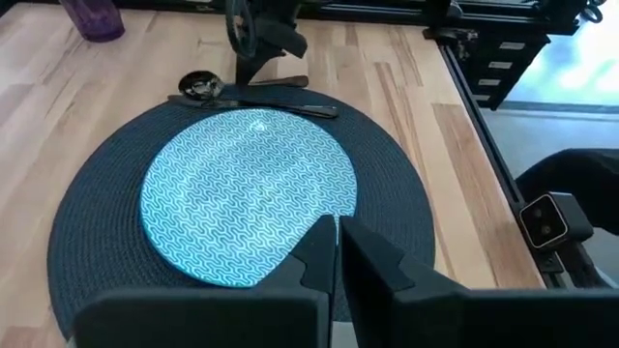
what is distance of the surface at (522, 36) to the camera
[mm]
Approximately 603 mm
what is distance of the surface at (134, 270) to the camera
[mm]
Approximately 277 mm
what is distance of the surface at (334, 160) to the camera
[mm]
Approximately 344 mm
